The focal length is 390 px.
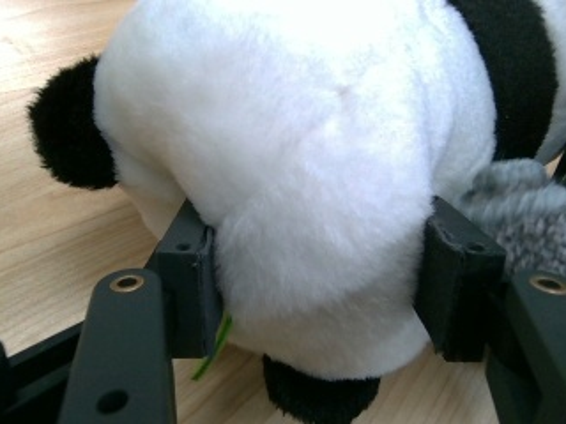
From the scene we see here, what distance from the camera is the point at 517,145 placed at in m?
0.13

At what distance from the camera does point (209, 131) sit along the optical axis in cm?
7.5

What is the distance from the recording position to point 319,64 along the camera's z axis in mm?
73

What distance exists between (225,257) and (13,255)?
100 millimetres

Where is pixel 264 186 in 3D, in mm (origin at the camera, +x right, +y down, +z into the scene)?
(-4, -5, 75)

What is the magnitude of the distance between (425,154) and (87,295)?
12.1 centimetres

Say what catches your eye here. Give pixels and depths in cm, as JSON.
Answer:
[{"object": "plush", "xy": [296, 133], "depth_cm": 7.3}, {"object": "cloth", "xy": [536, 219], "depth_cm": 12.3}]

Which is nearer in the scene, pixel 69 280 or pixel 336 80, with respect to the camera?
pixel 336 80

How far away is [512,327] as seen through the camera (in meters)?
0.06

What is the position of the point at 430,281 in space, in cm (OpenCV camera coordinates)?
(2.9, 1.4, 7.8)

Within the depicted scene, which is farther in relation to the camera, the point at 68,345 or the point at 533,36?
the point at 533,36

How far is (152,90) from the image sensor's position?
0.08 m

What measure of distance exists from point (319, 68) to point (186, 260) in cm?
4.4

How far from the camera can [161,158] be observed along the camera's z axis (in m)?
0.08

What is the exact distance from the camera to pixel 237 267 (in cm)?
8.1

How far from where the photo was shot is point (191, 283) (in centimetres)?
7.3

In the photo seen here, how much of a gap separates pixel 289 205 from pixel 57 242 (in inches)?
4.32

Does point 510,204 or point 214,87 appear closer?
point 214,87
